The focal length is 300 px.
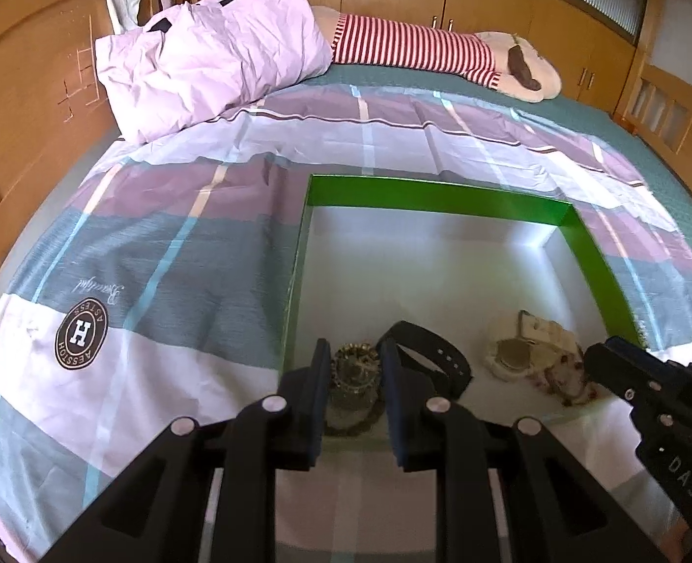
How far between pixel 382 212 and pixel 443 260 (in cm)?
7.7

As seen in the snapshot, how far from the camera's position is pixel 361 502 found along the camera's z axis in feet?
0.53

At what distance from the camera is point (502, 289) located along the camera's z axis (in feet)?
0.89

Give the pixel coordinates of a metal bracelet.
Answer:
(354,381)

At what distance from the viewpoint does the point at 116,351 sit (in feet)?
0.69

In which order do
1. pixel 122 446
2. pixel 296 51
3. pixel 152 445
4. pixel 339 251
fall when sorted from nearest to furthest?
pixel 152 445
pixel 122 446
pixel 339 251
pixel 296 51

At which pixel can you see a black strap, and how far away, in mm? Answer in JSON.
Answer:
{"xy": [432, 351], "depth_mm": 178}

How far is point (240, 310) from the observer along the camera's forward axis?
24.6 cm

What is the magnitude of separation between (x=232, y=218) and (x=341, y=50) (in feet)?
2.39

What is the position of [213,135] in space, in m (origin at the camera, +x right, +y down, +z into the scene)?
(-0.225, -0.243, 0.431)

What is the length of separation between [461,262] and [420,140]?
25.7 centimetres

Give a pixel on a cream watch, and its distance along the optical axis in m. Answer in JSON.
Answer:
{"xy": [526, 351], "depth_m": 0.212}

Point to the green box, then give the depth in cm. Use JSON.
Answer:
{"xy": [432, 199], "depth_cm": 26.0}

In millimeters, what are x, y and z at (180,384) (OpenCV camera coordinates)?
(-130, 81, 203)

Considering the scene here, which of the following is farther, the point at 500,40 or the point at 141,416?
the point at 500,40

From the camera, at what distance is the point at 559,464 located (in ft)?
0.16

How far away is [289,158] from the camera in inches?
15.15

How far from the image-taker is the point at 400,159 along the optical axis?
1.319ft

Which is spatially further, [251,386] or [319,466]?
[251,386]

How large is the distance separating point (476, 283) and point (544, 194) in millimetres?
249

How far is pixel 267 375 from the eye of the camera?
0.21 metres
